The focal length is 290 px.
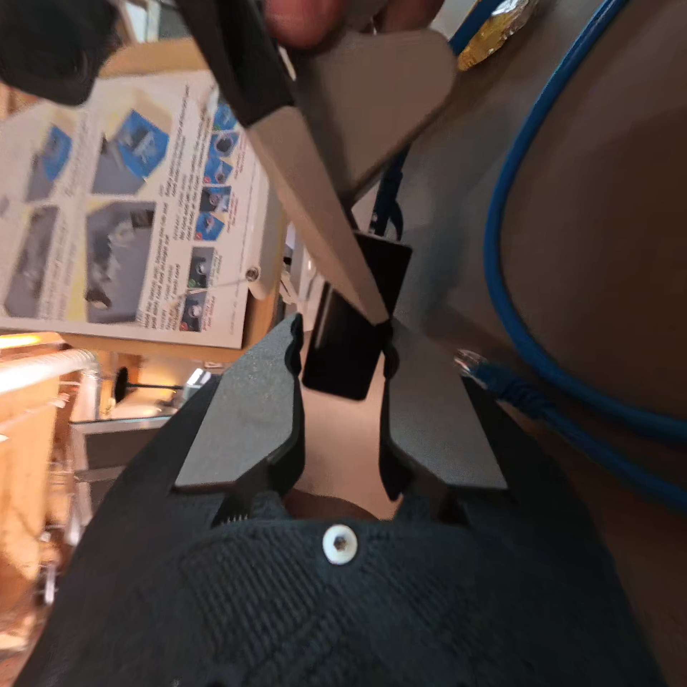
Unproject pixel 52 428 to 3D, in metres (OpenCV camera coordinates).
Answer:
(-4.169, 1.217, 4.128)

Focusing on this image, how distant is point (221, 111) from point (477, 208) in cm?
29.2

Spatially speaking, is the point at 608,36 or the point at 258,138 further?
the point at 608,36

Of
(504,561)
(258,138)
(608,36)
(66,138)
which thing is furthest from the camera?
(66,138)

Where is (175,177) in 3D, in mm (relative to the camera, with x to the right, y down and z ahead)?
(-167, -166, 288)

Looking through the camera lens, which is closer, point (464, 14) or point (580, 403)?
point (580, 403)

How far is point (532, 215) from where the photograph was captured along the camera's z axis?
11.5cm

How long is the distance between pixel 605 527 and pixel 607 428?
27 mm

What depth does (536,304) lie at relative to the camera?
0.108 m

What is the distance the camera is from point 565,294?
0.327ft

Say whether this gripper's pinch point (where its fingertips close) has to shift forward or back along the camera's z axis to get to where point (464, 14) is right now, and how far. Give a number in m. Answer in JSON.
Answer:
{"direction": "forward", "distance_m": 0.019}

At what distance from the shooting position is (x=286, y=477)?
0.240ft

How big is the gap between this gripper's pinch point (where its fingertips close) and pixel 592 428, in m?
0.108

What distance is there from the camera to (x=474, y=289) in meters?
0.138

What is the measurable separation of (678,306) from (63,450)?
647.5 centimetres

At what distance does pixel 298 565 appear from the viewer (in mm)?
47

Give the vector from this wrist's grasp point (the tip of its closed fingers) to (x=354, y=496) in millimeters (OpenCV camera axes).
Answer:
(9, 134, 73)

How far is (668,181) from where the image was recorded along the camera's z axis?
0.079 m

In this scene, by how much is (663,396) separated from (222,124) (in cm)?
37.5

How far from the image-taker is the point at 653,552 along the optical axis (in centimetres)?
7.2

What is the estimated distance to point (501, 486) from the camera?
0.063 m

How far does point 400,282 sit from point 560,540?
8.4cm

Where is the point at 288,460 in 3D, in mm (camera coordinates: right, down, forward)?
(-14, 29, 71)

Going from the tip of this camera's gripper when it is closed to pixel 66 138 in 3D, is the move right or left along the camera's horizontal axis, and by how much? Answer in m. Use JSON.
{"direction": "left", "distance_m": 0.308}

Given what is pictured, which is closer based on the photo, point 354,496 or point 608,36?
point 608,36

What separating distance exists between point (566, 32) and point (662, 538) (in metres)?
0.173

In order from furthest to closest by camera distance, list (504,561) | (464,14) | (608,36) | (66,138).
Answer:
(66,138)
(464,14)
(608,36)
(504,561)
